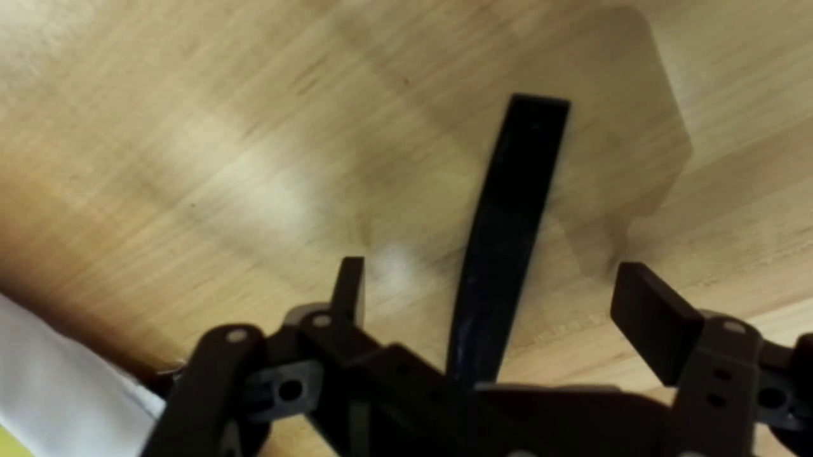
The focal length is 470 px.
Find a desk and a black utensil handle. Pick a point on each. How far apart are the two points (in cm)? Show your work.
Desk: pixel (254, 127), depth: about 13.8 cm
Black utensil handle: pixel (511, 216), depth: about 15.2 cm
Gap across the image: about 8.3 cm
Depth gap = 15.2 - 13.8 = 1.4 cm
Total distance = sqrt(gap across the image^2 + depth gap^2) = sqrt(8.3^2 + 1.4^2) = 8.4 cm
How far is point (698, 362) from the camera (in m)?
0.094
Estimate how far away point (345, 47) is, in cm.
12.2
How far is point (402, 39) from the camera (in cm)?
12.0
